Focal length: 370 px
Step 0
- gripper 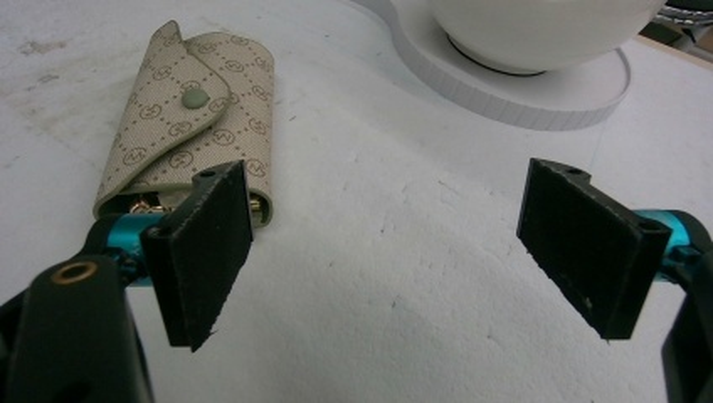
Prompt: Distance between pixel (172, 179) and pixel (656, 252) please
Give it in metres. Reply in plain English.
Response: About 0.138 m apart.

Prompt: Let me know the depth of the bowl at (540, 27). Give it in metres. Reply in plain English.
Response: It's roughly 0.180 m from the lens.

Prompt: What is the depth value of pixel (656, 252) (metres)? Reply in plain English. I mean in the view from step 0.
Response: Somewhere near 0.069 m.

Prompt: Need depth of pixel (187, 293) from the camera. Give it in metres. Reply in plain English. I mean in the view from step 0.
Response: It's about 0.070 m away.

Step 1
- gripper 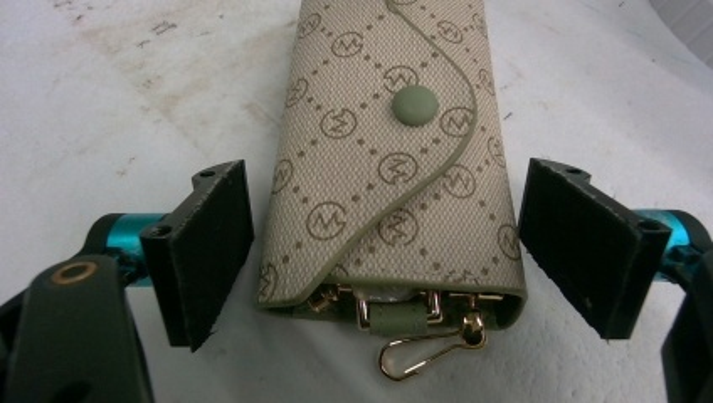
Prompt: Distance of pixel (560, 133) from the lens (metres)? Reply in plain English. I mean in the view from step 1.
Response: Pixel (560, 133) sits about 0.123 m away.

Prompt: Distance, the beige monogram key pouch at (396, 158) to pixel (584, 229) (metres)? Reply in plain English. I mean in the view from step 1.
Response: Close to 0.040 m.

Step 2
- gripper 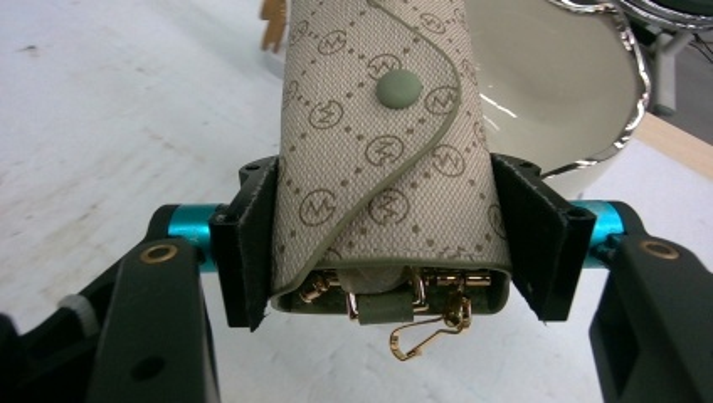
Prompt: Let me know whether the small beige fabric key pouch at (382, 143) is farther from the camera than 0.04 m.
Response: Yes

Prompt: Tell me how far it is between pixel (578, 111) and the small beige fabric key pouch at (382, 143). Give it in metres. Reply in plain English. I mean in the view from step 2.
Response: Straight line: 0.145 m.

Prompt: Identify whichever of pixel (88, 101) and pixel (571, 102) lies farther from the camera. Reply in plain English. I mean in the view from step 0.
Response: Pixel (571, 102), by depth.

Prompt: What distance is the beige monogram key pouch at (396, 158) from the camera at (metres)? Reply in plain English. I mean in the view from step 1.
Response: The depth is 0.077 m.

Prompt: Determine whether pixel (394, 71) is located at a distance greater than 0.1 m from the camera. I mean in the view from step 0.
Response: Yes

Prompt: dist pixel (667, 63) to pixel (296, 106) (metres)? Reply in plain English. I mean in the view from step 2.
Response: roughly 1.803 m

